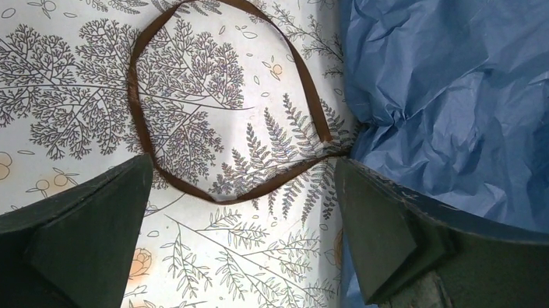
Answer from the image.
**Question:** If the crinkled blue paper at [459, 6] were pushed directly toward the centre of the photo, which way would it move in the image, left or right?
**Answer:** Left

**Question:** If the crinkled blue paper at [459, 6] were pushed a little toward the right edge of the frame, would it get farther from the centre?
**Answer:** Yes

